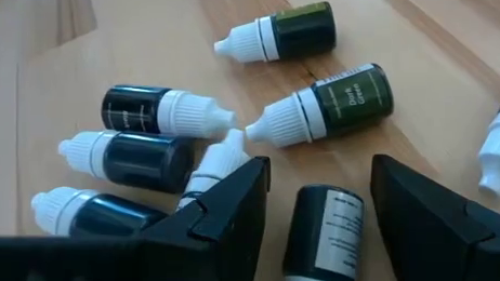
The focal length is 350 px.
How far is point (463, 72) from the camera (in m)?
0.12
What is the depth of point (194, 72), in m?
0.14
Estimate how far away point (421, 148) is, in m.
0.11
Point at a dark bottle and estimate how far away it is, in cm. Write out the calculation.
Position in the image: (142, 161)
Opposite edges: (123, 184), (128, 132)
Span in pixels = √((128 − 123)² + (184 − 132)²) = 52 px
Physical span ≈ 1.6 cm
Distance = focal length × physical span / span in pixels = 350 × 1.6 / 52 = 10.8 cm
